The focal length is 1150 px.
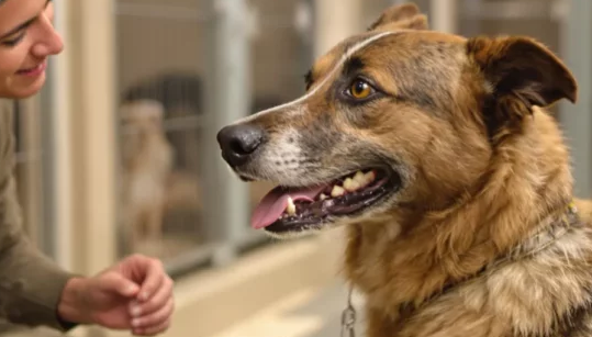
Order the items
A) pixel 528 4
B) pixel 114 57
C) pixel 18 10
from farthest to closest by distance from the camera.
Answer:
pixel 528 4 → pixel 114 57 → pixel 18 10

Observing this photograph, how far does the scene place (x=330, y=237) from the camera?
5.58 m

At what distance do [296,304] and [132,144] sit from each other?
1.15 meters

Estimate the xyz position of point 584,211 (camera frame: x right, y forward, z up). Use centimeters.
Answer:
(44, 177, -7)

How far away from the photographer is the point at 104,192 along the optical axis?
3536mm

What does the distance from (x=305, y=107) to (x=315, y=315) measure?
2879 mm

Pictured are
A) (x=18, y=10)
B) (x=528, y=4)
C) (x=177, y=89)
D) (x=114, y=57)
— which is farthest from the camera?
(x=528, y=4)

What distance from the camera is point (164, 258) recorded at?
4.28 meters

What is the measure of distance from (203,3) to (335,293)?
147cm

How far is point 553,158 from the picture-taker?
1.73 meters

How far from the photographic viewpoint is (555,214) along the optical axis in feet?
5.62

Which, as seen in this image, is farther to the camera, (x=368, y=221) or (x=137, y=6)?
(x=137, y=6)

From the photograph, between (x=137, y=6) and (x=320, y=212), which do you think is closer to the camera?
(x=320, y=212)

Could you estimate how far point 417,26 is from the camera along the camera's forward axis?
202 cm

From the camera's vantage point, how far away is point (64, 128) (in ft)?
11.2

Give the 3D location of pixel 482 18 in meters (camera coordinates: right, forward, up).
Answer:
(1.44, 8.94, 1.16)

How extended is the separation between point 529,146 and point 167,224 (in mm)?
2989

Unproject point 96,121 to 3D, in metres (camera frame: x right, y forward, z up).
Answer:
(-0.62, 3.50, 0.15)

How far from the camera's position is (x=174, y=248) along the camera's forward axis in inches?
176

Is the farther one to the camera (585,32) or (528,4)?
(528,4)

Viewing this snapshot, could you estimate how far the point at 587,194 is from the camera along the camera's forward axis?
438cm

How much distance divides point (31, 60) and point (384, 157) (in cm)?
56

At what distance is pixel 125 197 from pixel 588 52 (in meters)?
1.78
